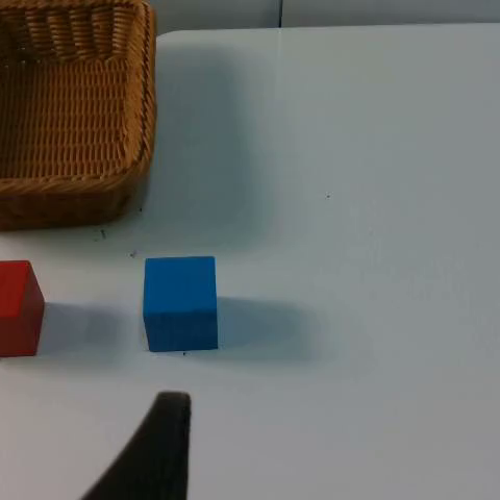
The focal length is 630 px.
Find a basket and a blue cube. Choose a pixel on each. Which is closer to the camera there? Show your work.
Basket: at (32, 135), depth ~ 62.7 cm
Blue cube: at (180, 283), depth ~ 44.2 cm
Compare the depths: 44.2 < 62.7
Closer: blue cube
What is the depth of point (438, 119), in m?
0.642
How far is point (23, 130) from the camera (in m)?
0.633
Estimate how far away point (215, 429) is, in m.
0.425
